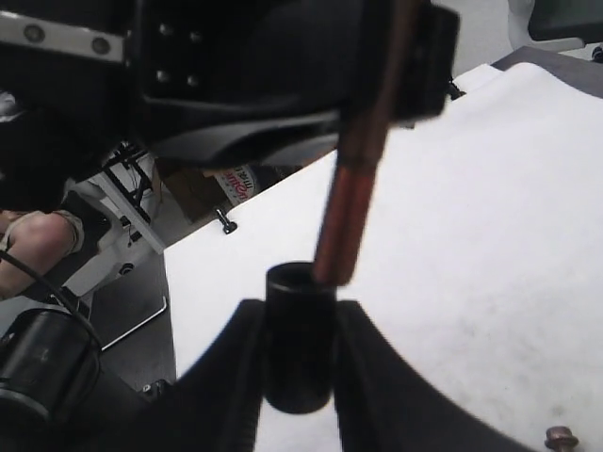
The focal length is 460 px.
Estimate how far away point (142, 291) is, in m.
0.687
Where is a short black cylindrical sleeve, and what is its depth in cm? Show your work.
Location: (299, 338)
Edge pixels: (300, 262), (300, 413)
Apparent span = 413 − 262 = 151 px
Actual span ≈ 3.6 cm
Distance from the camera = focal length × actual span ÷ apparent span = 460 × 3.6 ÷ 151 = 11.0 cm
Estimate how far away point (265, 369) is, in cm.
11.1
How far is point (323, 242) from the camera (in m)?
0.096
